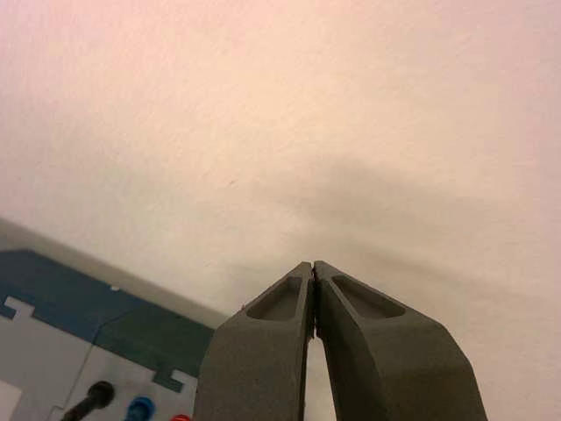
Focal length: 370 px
the spot at x=408, y=395 vs the spot at x=84, y=196 closest: The spot at x=408, y=395
depth of the spot at x=295, y=166: 29.0 centimetres
sensor-to-spot at x=505, y=386 distance: 27.5 centimetres
sensor-to-spot at x=92, y=117 distance: 29.4 centimetres
lens-to-spot at x=267, y=92 distance: 29.4 centimetres
distance between the spot at x=84, y=196 and the spot at x=295, y=166: 16.5 centimetres
the spot at x=557, y=79 distance from viewpoint: 29.2 centimetres
